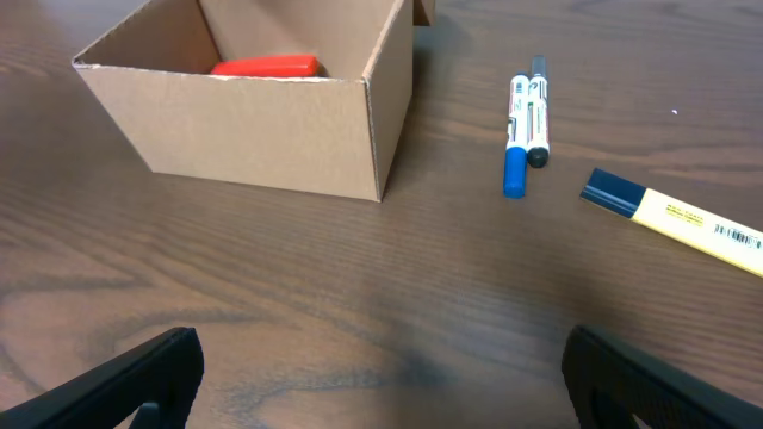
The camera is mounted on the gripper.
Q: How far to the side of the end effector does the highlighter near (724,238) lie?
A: 20.2cm right
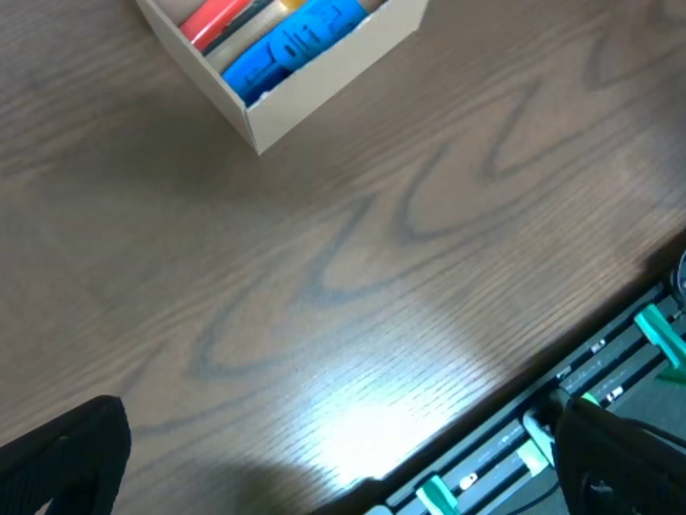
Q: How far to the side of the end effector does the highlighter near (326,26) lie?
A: 1.0cm left
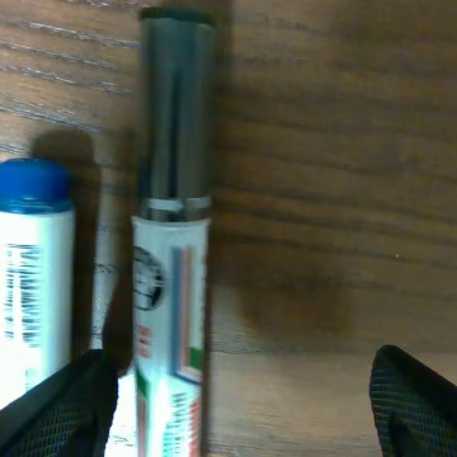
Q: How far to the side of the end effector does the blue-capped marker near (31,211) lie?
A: 3.8cm left
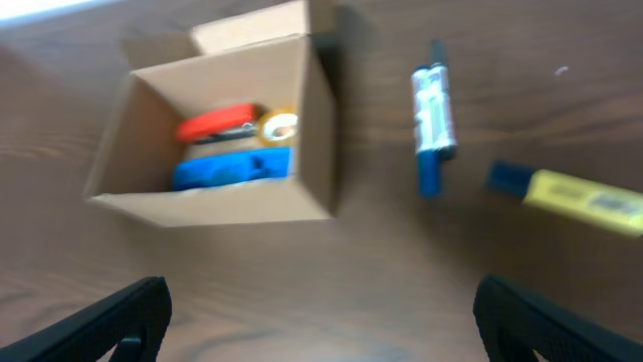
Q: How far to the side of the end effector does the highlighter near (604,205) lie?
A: 20.7cm right
